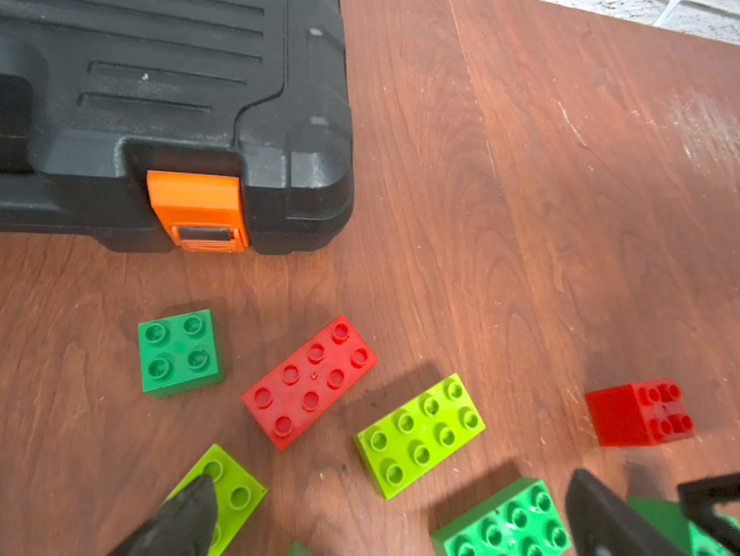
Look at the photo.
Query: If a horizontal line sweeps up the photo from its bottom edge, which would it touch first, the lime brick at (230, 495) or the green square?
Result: the lime brick
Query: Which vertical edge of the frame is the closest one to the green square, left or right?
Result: left
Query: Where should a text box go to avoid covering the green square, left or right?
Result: right
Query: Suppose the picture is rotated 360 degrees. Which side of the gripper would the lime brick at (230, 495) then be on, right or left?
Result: left
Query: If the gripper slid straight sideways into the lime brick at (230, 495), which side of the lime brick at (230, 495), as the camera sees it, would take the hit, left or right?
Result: right
